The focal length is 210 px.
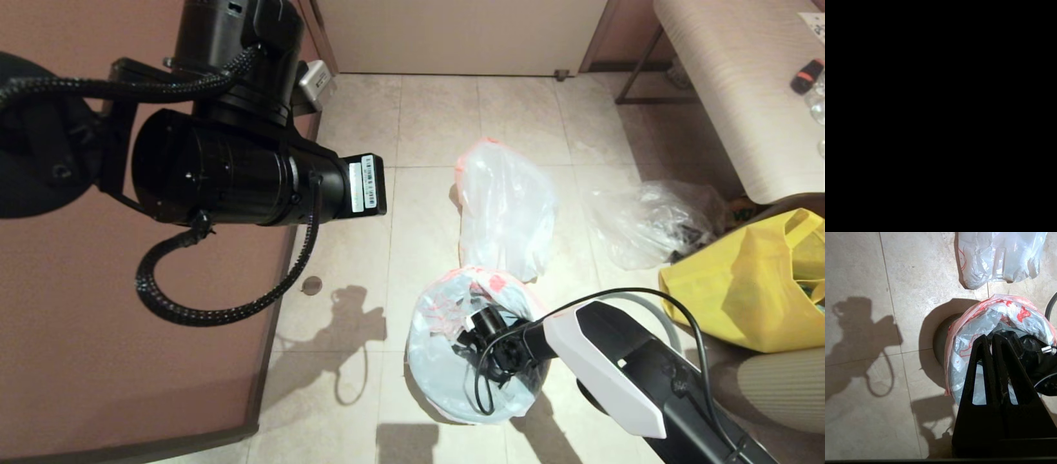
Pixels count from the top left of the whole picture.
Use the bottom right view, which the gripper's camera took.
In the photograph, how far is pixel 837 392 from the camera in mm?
700

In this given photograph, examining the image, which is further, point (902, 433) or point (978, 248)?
point (902, 433)

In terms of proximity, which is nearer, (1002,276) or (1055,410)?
(1002,276)

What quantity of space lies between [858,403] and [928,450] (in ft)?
0.97

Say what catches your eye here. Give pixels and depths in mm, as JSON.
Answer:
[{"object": "bin", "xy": [940, 340], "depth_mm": 673}]

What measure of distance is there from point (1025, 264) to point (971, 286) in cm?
16.8

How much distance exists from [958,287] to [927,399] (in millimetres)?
392

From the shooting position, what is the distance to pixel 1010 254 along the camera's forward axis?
58.4 cm

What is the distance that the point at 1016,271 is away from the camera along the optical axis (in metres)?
0.60

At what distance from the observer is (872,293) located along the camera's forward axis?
0.66 metres

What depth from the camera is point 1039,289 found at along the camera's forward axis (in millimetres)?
697

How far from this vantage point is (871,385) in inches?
27.82

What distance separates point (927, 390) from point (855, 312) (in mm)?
332

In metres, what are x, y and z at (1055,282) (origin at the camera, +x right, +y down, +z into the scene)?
(0.404, -0.236, 0.697)

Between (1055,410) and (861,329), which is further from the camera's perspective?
(1055,410)

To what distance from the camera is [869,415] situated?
72.3cm

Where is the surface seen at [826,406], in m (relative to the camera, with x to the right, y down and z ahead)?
(-0.353, 0.184, 0.705)

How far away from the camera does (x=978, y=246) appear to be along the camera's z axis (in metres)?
0.59
